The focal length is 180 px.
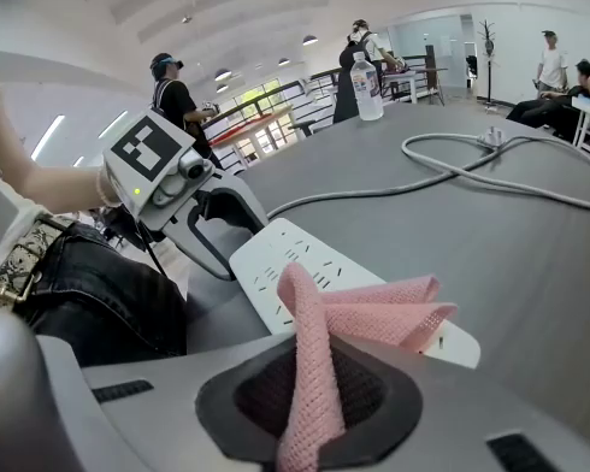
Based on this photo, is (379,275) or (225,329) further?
(225,329)

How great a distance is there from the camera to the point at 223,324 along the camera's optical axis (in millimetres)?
182

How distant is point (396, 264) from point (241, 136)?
65.87 inches

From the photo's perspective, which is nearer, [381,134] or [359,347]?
[359,347]

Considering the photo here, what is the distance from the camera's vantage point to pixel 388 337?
0.093 m

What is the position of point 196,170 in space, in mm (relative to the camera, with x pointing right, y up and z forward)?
(-108, 71, 182)

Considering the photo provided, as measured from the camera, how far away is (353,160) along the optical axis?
0.321 m

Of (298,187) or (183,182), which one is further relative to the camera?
(298,187)

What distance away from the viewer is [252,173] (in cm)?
48.6

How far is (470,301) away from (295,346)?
137 millimetres

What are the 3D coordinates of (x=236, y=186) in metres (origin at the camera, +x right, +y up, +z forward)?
(-0.075, 0.064, 0.226)

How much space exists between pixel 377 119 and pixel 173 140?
1.772ft

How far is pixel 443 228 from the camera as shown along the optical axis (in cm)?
15.0

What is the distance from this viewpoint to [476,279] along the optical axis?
105mm

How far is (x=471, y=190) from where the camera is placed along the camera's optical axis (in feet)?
0.535

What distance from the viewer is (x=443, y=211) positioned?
16.4cm

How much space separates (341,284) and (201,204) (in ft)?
0.743

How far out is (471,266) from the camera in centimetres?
11.3

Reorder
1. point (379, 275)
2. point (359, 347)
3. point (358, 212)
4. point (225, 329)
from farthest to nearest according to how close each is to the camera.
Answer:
point (358, 212) > point (225, 329) > point (379, 275) > point (359, 347)

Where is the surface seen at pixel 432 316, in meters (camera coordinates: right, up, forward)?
(0.086, -0.051, 0.088)

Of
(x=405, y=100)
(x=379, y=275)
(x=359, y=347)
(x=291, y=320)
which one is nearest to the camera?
(x=359, y=347)

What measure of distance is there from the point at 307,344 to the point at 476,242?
0.590 ft

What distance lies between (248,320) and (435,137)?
1.480ft
